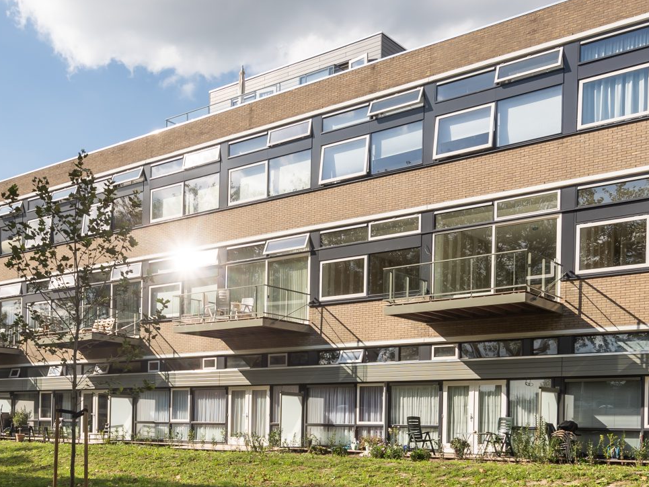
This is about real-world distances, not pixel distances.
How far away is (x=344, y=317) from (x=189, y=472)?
8288 mm

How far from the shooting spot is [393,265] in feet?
81.8

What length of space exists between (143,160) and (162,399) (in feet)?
31.8

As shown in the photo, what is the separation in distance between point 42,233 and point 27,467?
9.47 meters

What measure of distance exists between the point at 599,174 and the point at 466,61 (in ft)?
17.2

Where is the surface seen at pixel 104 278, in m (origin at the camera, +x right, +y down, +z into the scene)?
(-4.08, 0.64, 14.70)

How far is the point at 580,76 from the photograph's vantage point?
22484 mm

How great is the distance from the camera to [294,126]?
2827 cm

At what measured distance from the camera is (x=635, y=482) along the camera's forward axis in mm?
15738

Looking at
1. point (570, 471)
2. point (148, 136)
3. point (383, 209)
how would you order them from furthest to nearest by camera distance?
point (148, 136), point (383, 209), point (570, 471)

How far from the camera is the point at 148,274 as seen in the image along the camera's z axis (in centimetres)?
3098

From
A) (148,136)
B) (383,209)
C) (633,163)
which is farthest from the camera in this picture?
(148,136)

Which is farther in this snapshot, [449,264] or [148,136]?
[148,136]

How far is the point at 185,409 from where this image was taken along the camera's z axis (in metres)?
28.8

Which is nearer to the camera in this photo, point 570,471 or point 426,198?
point 570,471

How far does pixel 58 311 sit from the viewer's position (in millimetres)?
19441

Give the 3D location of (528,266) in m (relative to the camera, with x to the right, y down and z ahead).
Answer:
(5.06, 0.65, 22.05)

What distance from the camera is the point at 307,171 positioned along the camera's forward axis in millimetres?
27628

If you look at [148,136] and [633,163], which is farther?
[148,136]

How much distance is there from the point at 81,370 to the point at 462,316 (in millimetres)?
16117

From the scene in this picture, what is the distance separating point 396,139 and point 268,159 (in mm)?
5179

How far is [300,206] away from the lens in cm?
2743

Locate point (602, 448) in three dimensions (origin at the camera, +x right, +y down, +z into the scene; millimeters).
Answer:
(6397, 4878, 20166)
